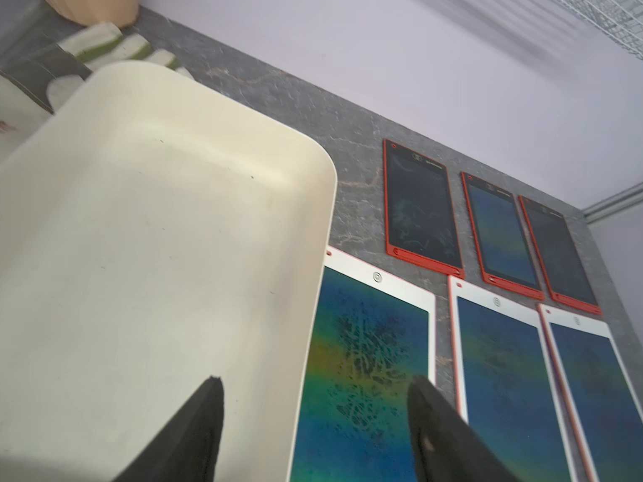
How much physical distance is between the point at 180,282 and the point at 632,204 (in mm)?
982

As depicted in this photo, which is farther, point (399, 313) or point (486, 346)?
point (486, 346)

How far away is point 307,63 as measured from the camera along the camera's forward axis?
0.486 metres

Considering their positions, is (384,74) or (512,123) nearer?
(384,74)

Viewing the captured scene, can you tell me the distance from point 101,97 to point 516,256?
0.653 m

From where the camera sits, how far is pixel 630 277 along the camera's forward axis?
0.664m

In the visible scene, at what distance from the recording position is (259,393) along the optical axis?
26.9 cm

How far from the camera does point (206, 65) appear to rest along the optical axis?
1.355ft

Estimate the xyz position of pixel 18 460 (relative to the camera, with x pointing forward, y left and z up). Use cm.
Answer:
(18.9, 21.1, -14.2)

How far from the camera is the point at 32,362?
0.210 metres

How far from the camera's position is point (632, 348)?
57.9 cm

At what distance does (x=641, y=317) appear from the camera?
0.630 meters

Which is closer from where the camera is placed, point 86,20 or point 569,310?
point 86,20

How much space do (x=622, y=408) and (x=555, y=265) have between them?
0.760 ft

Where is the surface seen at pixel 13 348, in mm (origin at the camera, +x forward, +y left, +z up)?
(209, 239, -78)

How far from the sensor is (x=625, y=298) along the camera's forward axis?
0.658m

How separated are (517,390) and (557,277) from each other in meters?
0.271

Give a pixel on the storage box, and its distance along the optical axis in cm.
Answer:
(122, 248), 26.7 cm
